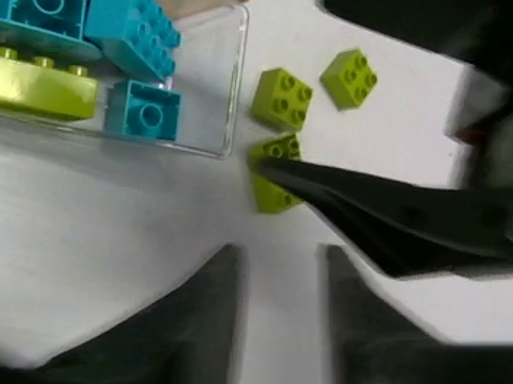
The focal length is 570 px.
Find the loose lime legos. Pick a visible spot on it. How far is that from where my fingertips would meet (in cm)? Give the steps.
Where the fingertips would meet: pixel (281, 256), depth ≈ 14.9 cm
Loose lime legos: pixel (281, 99), depth ≈ 36.4 cm
Ahead = object depth - fingertip depth = 36.4 - 14.9 = 21.5 cm
Right of the fingertips ≈ -0.8 cm
Down from the fingertips ≈ -7.6 cm
Straight-line distance = √(ahead² + right² + down²) = √(21.5² + (-0.8)² + (-7.6)²) = 22.8 cm
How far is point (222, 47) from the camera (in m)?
0.298
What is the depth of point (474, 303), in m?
0.569
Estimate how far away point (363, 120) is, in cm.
45.1
